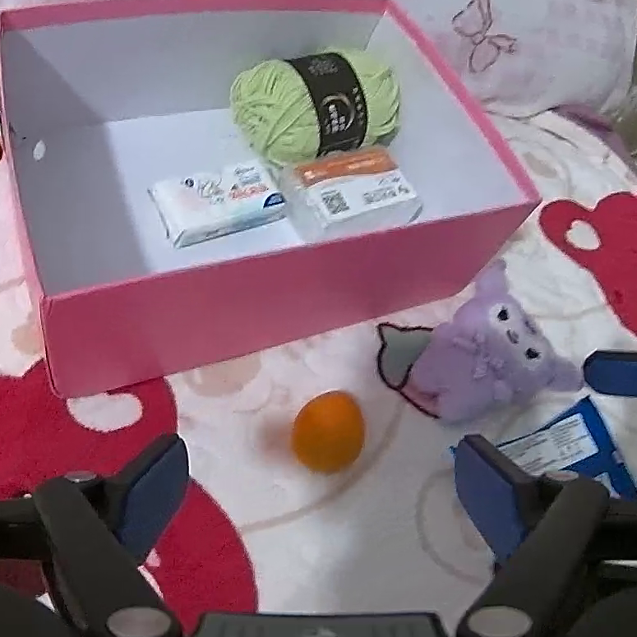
For my lab report, what is the width of the orange ball? A rough figure will do.
=> 4 centimeters
Work out how far the orange ball is from the camera's viewpoint. A rough figure will do.
=> 32 centimeters
What distance separates the purple plush toy @ (488, 357) from the pink box @ (113, 90)? A rough figure will do.
=> 30 centimeters
